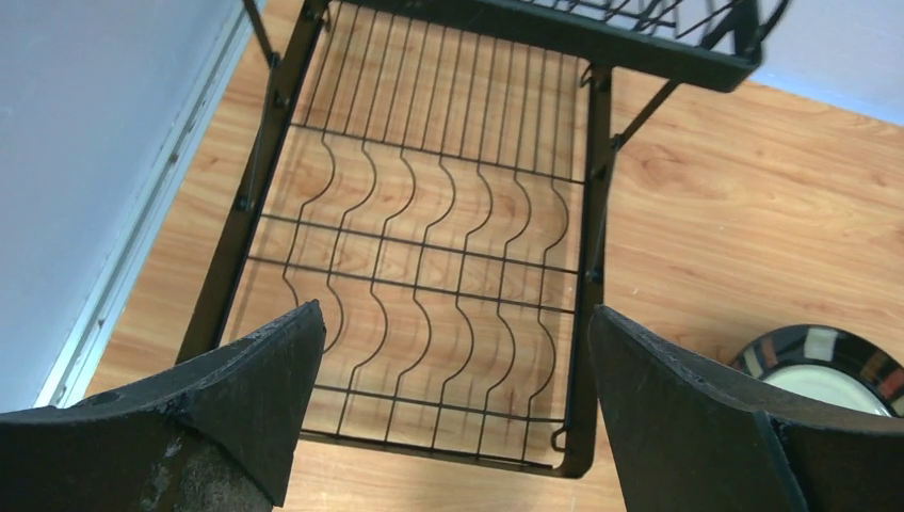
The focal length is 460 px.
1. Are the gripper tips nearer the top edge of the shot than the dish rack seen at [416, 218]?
No.
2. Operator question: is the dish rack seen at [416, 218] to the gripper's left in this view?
Yes
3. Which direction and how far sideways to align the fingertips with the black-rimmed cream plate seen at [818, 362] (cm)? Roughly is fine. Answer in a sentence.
The side-to-side move that centers the gripper on the black-rimmed cream plate seen at [818, 362] is 30 centimeters to the right.
